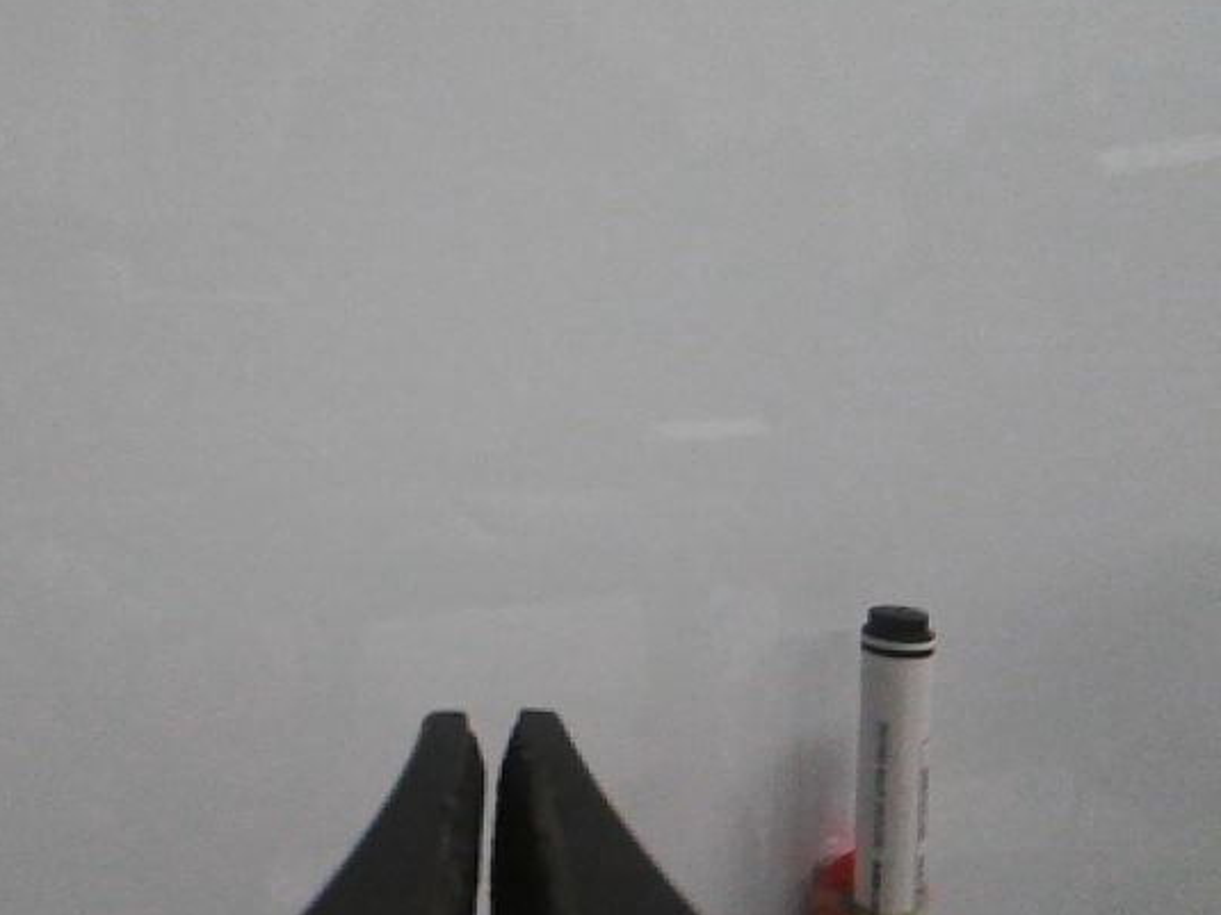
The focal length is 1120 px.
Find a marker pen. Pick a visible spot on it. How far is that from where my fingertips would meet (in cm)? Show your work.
Where the fingertips would meet: pixel (488, 792), depth ≈ 11.6 cm
Marker pen: pixel (895, 815), depth ≈ 25.2 cm
Forward = object depth - fingertip depth = 25.2 - 11.6 = 13.6 cm
Right of the fingertips ≈ 9.0 cm
Down from the fingertips ≈ 4.3 cm
Distance = √(forward² + right² + down²) = √(13.6² + 9.0² + 4.3²) = 16.9 cm
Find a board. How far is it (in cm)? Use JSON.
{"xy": [334, 313], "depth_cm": 21.8}
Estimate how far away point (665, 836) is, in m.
0.25
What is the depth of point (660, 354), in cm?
24.0
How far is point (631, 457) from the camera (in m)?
0.24
